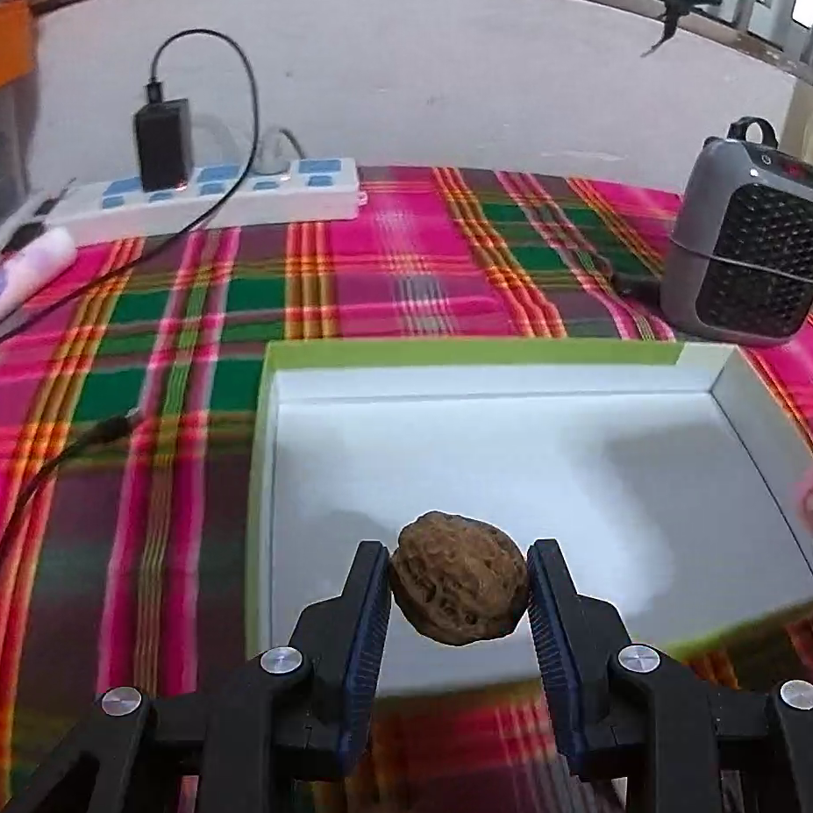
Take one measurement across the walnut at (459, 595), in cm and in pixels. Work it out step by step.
True size ≈ 2.7 cm
Edges: (459, 516), (459, 645)
Size in the image = 645 - 516 = 129 px
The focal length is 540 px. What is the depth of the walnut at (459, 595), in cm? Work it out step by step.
Depth = focal length · true size / size in the image = 540 · 2.7 / 129 = 11.3 cm
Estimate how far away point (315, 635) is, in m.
0.08
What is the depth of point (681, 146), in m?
0.56
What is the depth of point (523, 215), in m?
0.43
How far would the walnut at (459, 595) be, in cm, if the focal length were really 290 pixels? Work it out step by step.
Depth = focal length · true size / size in the image = 290 · 2.7 / 129 = 6.1 cm
